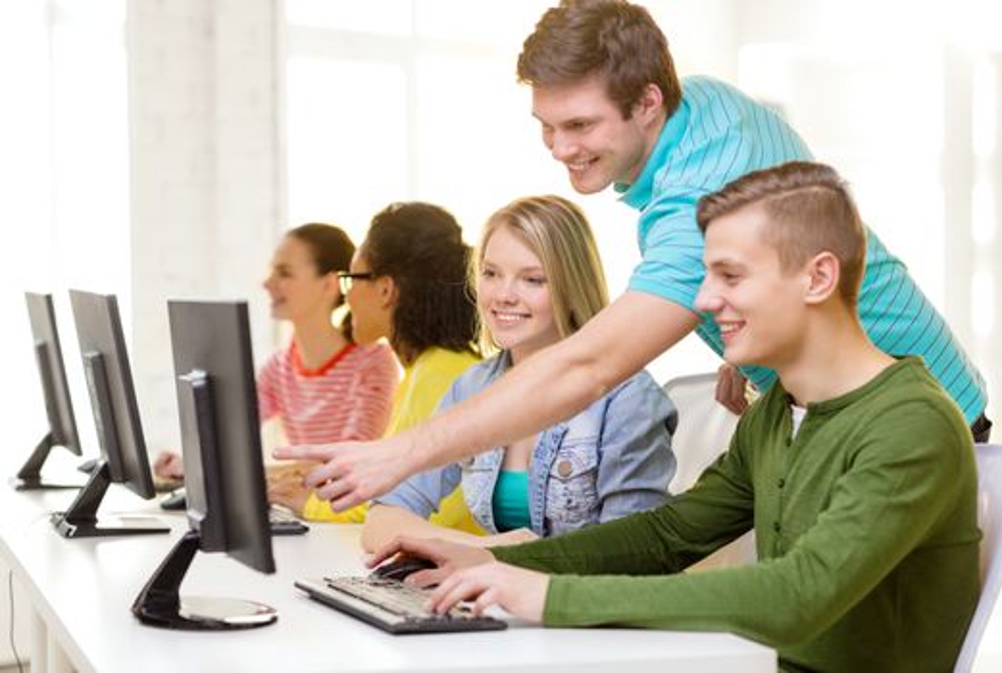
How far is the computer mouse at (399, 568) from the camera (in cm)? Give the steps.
Edge pixels: (369, 577), (436, 566)
Actual size ≈ 9.1 cm
Size in pixels = √((436 - 369)² + (577 - 566)²) = 68 px
Focal length ≈ 1500 px
Distance from the camera = focal length × actual size / size in pixels = 1500 × 9.1 / 68 = 200.7 cm
